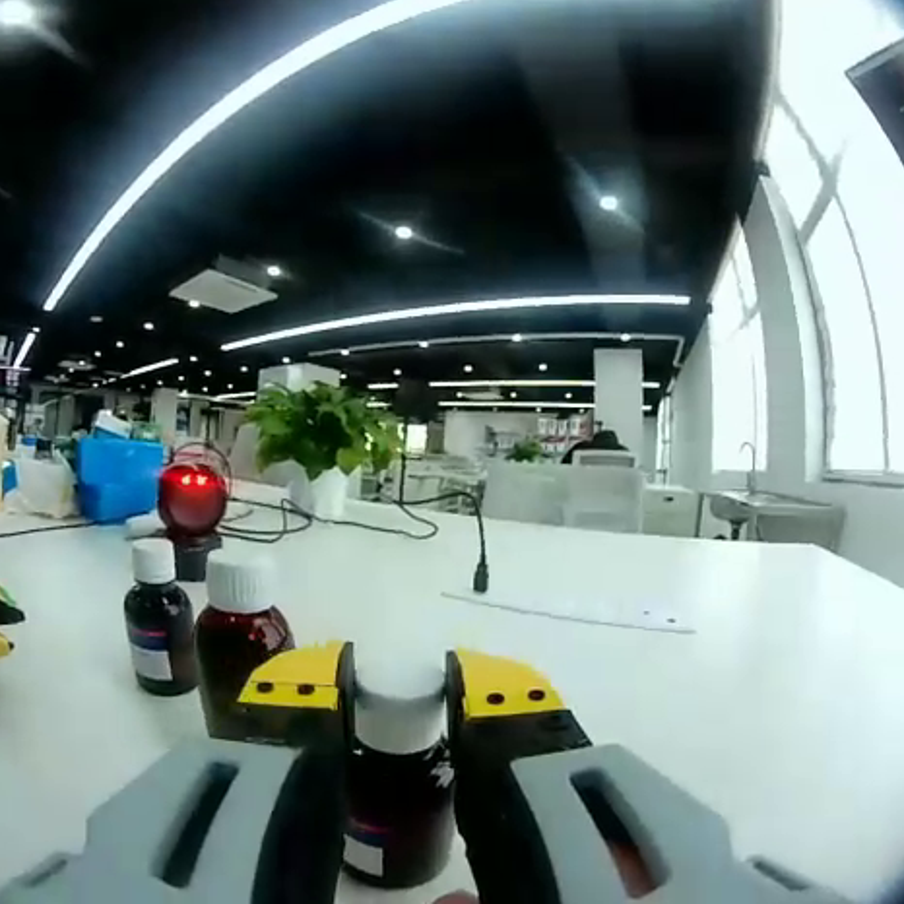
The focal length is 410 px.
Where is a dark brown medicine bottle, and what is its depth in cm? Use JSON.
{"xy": [156, 604], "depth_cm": 19.7}
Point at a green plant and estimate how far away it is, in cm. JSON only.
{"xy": [321, 427], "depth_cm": 85.8}
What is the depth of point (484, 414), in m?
5.038
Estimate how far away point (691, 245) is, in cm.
258.0
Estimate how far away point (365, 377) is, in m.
5.573
